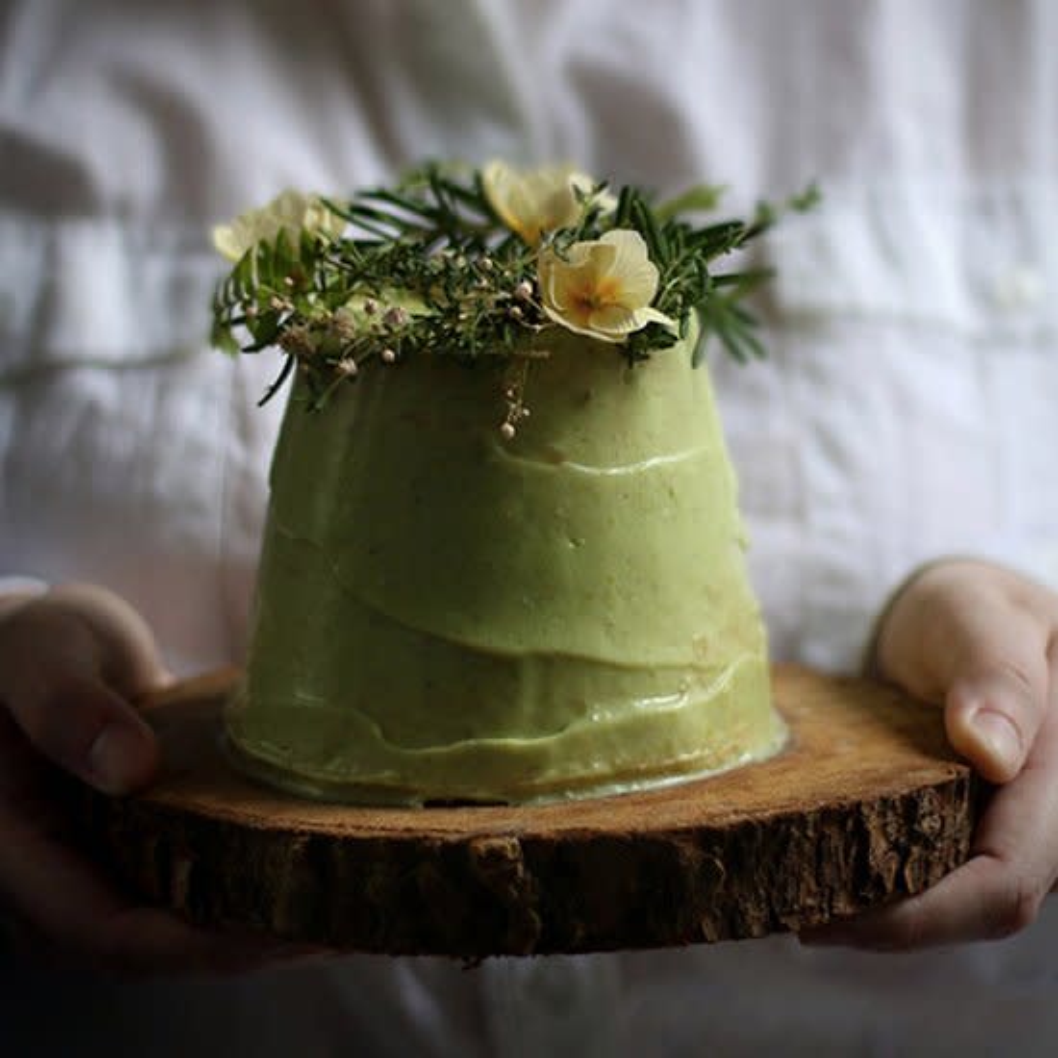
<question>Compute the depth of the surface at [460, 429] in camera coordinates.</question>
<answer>The depth is 55.7 centimetres.</answer>
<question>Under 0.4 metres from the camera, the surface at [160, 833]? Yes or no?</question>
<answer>no</answer>
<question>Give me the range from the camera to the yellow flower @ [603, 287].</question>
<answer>The depth is 54.2 centimetres.</answer>
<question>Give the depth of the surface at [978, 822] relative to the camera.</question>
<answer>Depth: 57.7 centimetres.</answer>
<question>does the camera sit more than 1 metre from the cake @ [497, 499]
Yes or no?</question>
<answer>no</answer>
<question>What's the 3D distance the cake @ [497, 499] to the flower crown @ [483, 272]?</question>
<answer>Close to 5.6 centimetres.</answer>
